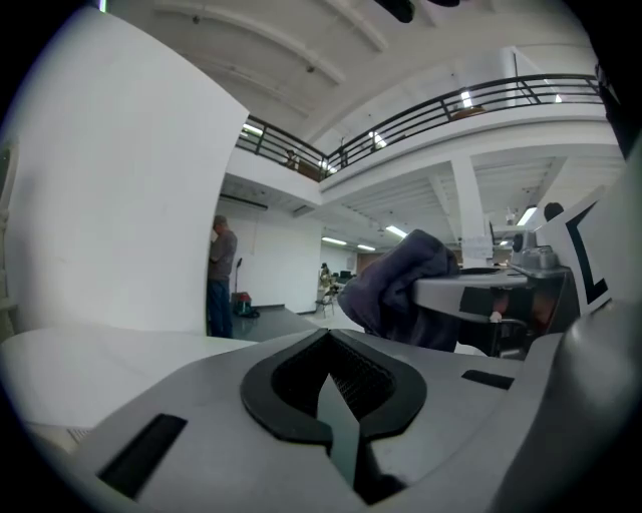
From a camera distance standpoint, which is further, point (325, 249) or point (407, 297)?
point (325, 249)

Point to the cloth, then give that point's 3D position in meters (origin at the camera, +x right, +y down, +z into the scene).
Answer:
(396, 292), at (0.063, 0.032, 0.126)

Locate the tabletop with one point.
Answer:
(91, 356)

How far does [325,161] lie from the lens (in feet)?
10.477

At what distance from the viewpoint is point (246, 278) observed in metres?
3.192

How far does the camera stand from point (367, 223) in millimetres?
4062

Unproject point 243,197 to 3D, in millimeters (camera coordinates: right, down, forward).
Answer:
(-1827, -1299, 3036)

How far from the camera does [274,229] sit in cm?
363.3

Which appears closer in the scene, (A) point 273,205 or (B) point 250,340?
(B) point 250,340

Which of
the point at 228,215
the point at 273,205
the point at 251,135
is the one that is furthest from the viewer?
the point at 273,205

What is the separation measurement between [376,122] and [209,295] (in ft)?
16.364

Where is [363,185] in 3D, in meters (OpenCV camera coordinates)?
(0.581, -1.061, 2.140)

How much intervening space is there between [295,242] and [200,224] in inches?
134.40

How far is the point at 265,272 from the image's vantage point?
11.395 feet

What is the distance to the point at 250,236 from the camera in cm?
326.7

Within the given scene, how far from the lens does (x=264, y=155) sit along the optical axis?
229.1 centimetres

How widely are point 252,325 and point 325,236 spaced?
143.59 inches

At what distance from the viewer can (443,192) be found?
2151 mm

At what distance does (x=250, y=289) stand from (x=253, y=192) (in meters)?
2.125
